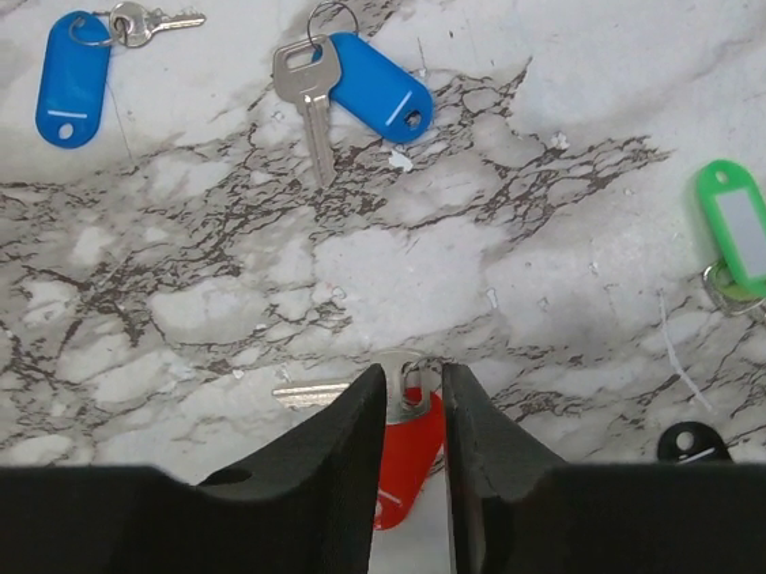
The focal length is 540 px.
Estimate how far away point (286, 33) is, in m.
0.189
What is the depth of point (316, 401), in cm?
17.9
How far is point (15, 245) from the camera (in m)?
0.185
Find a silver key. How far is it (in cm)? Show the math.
Location: (304, 85)
Opposite edges: (299, 43), (333, 179)
Size in pixels = sqrt((333 - 299)**2 + (179 - 43)**2) = 140 px
Real size ~ 5.1 cm
Depth = focal length * real size / size in pixels = 540 * 5.1 / 140 = 19.7 cm
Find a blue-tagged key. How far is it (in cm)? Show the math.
Location: (76, 64)
Opposite edges: (63, 147), (84, 13)
Size in pixels = sqrt((84 - 63)**2 + (147 - 13)**2) = 136 px
Real size ~ 4.9 cm
Depth = focal length * real size / size in pixels = 540 * 4.9 / 136 = 19.5 cm
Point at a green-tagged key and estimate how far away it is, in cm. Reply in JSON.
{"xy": [732, 203], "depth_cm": 17.5}
